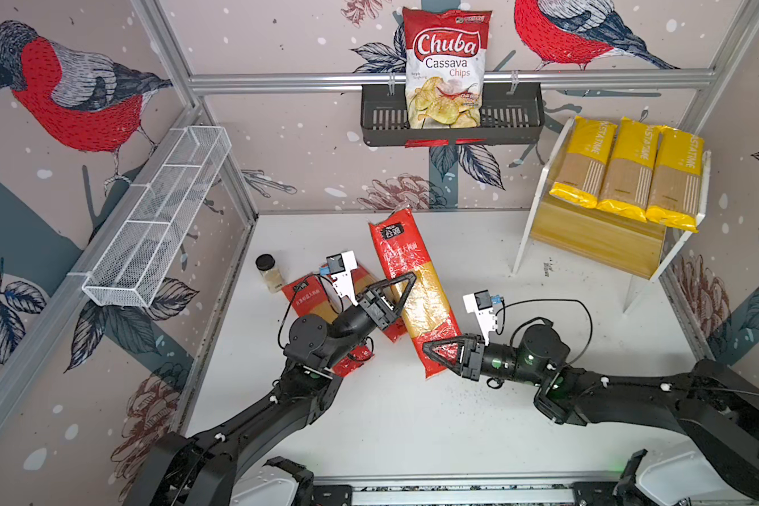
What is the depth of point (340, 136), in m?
1.095
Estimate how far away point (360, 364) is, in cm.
91.8
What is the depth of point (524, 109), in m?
0.957
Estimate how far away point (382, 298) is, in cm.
66.0
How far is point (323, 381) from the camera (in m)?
0.644
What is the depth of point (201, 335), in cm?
102.8
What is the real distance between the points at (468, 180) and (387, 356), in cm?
55.8
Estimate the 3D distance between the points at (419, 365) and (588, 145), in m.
0.561
